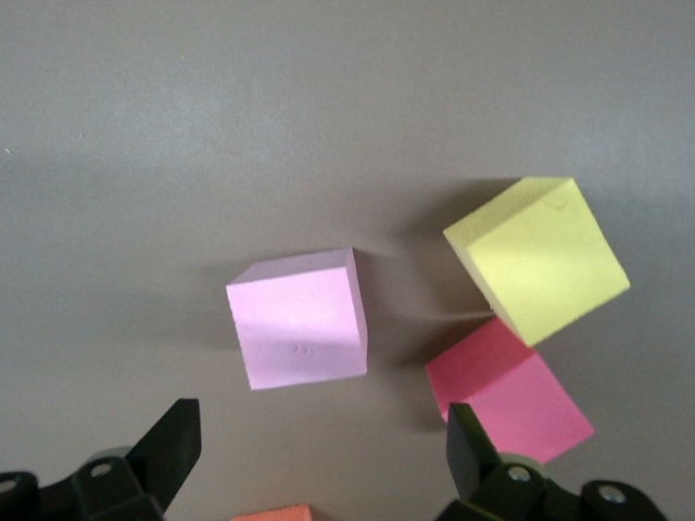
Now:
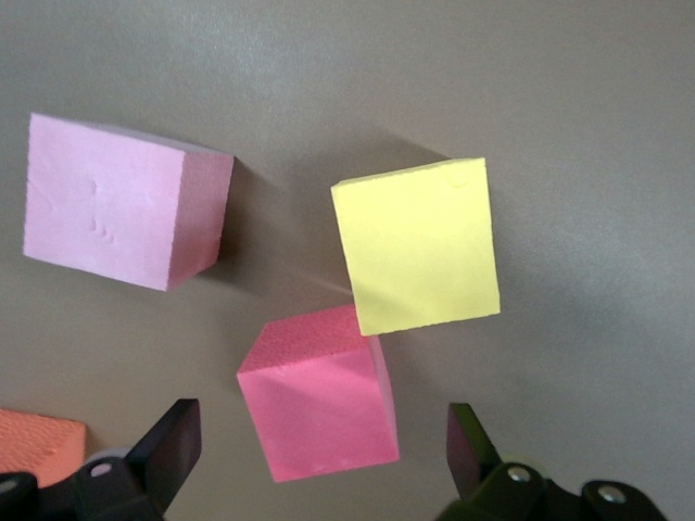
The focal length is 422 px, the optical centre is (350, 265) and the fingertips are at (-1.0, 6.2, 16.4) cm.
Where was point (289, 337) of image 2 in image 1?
[458, 368]
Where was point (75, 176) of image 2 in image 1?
[271, 317]
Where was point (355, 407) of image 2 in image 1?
[544, 403]
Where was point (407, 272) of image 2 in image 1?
[546, 285]
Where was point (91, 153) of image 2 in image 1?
[278, 296]
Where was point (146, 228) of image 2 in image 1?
[335, 334]
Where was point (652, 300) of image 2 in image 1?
out of view
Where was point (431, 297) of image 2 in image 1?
[572, 296]
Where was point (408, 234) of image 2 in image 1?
[536, 257]
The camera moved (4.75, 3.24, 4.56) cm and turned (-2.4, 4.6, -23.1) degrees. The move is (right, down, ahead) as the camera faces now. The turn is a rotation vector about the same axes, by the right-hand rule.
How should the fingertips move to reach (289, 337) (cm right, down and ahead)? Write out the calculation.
Same point in image 1: (458, 368)
Lens distortion: small
Without the rotation = (458, 368) rotated by (2.4, -4.6, 23.1) degrees = (378, 375)
Shift in x = 378 - 289 = 89 px
Pixels from centre = 378 - 350 = 28 px
Depth = (focal length · move right - pixels from centre · move ahead) / shift = (422 · 4.75 - 28 · 4.56) / 89 = (2004.5 - 127.68) / 89 = 1876.82 / 89 = 21.1 cm
Right of the camera = (x - centre x) · depth / focal length = (289 - 350) · 21.1 / 422 = -3.1 cm
Down from the camera = (y - centre y) · depth / focal length = (337 - 265) · 21.1 / 422 = 3.6 cm
Offset = (right, down, depth) - fingertips = (-3.1, 3.6, 21.1) - (-1.0, 6.2, 16.4) = (-2.1, -2.6, 4.7) cm
Between the fingers? no
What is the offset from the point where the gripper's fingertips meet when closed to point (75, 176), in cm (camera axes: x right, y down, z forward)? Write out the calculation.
Same point in image 1: (271, 317)
Lens distortion: small
Without the rotation = (271, 317) rotated by (2.4, -4.6, 23.1) degrees = (226, 258)
Shift in x = 226 - 75 = 151 px
Pixels from centre = 226 - 350 = -124 px
Depth = (focal length · move right - pixels from centre · move ahead) / shift = (422 · 4.75 - (-124) · 4.56) / 151 = (2004.5 - (-565.44)) / 151 = 2569.94 / 151 = 17.0 cm
Right of the camera = (x - centre x) · depth / focal length = (75 - 350) · 17.0 / 422 = -11.1 cm
Down from the camera = (y - centre y) · depth / focal length = (176 - 265) · 17.0 / 422 = -3.6 cm
Offset = (right, down, depth) - fingertips = (-11.1, -3.6, 17.0) - (-1.0, 6.2, 16.4) = (-10.1, -9.8, 0.6) cm
Between the fingers? no
